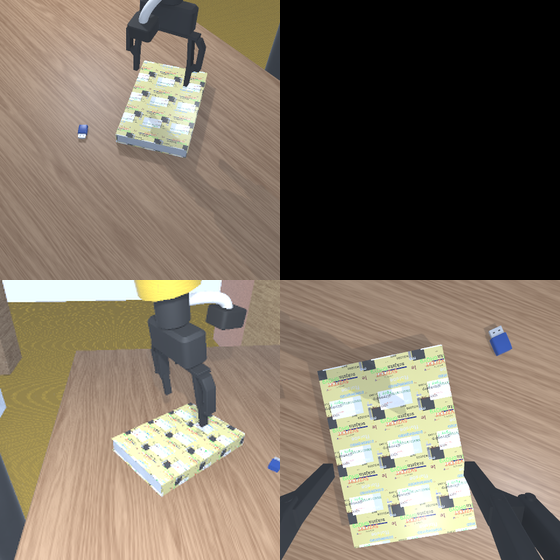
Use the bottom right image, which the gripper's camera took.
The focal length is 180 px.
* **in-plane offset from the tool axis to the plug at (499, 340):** right by 106 millimeters, up by 97 millimeters
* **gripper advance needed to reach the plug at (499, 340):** 103 millimeters
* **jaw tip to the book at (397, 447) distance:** 65 millimeters
